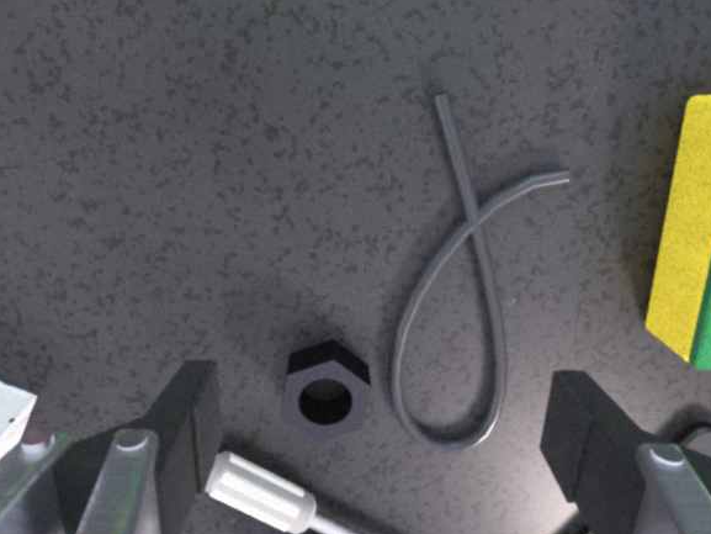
What's nearer the camera in this picture, the nut at (328, 411) or the point at (709, 138)?
The point at (709, 138)
Judging from the image, how far is the screwdriver at (291, 508) from the nut at (328, 411)? Round it.
Roughly 5 cm
What's the distance to the point at (463, 295) from the camera position? Round it.
Roughly 25 cm
Give me the depth of the screwdriver at (291, 508). Round it.
Roughly 26 cm
